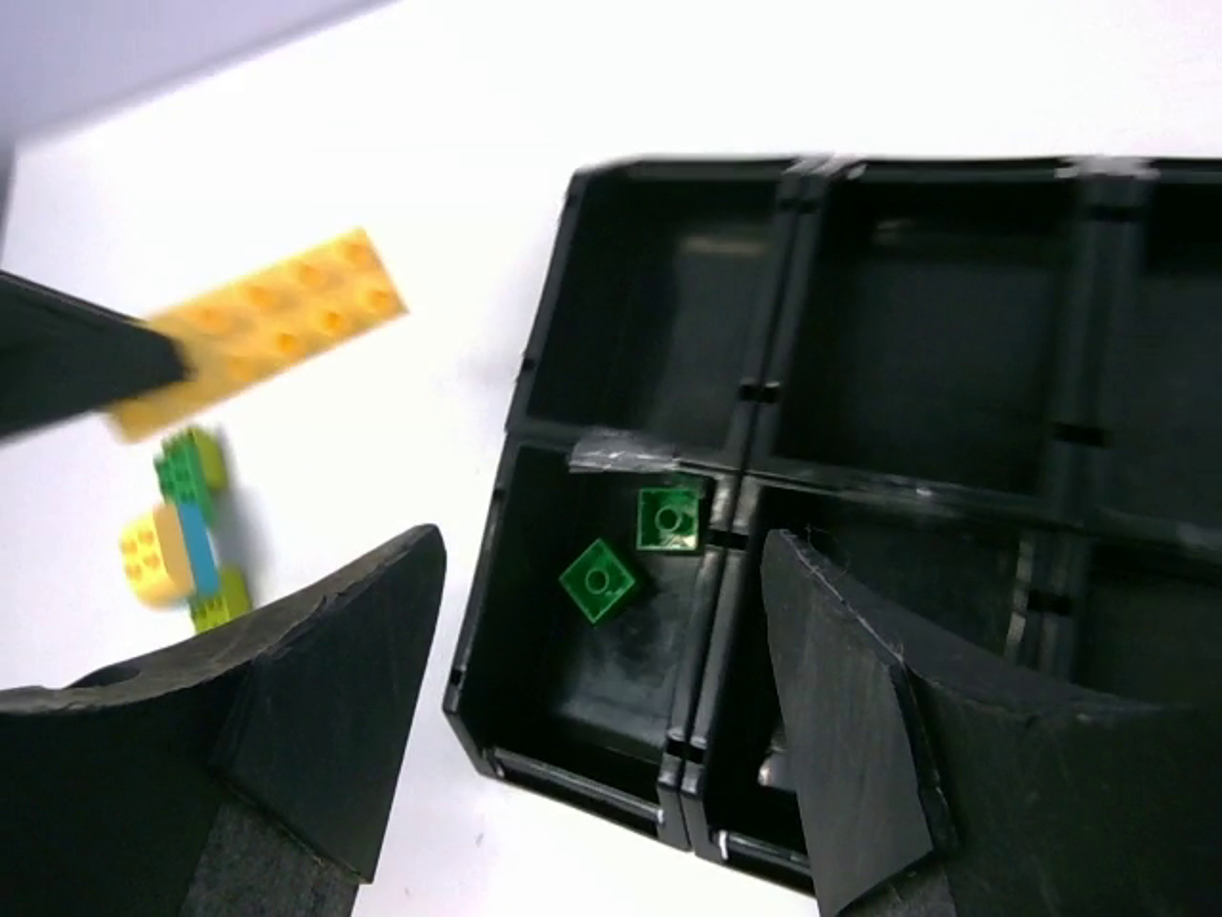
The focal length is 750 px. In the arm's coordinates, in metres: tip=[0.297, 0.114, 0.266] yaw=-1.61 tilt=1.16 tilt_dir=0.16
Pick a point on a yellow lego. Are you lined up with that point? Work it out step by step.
Yellow lego: at (264, 323)
Spot straight below the gripper: (825, 604)
Offset right in the image ≈ -0.125 m
Offset up in the image ≈ 0.077 m
Image right, in the arm's axes = (cos(yaw), sin(yaw)) = (cos(-1.61), sin(-1.61)) = (-0.039, -0.999)
Image up, in the arm's axes = (-sin(yaw), cos(yaw)) = (0.999, -0.039)
Move = offset right × image right + offset up × image up = -0.125 × (-0.039, -0.999) + 0.077 × (0.999, -0.039) = (0.082, 0.122) m
New position = tip + move = (0.297, 0.114) + (0.082, 0.122) = (0.379, 0.236) m
Distance to move = √(0.082² + 0.122²) = 0.147 m
Lined up (within 0.02 m)? 0.147 ≥ 0.02, so no
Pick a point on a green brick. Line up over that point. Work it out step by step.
Green brick: at (596, 581)
Spot straight below the gripper: (825, 604)
Offset right in the image ≈ -0.116 m
Offset up in the image ≈ 0.012 m
Image right, in the arm's axes = (cos(yaw), sin(yaw)) = (cos(-1.61), sin(-1.61)) = (-0.039, -0.999)
Image up, in the arm's axes = (-sin(yaw), cos(yaw)) = (0.999, -0.039)
Move = offset right × image right + offset up × image up = -0.116 × (-0.039, -0.999) + 0.012 × (0.999, -0.039) = (0.017, 0.115) m
New position = tip + move = (0.297, 0.114) + (0.017, 0.115) = (0.314, 0.229) m
Distance to move = √(0.017² + 0.115²) = 0.116 m
Lined up already (within 0.02 m)? 0.116 ≥ 0.02, so no
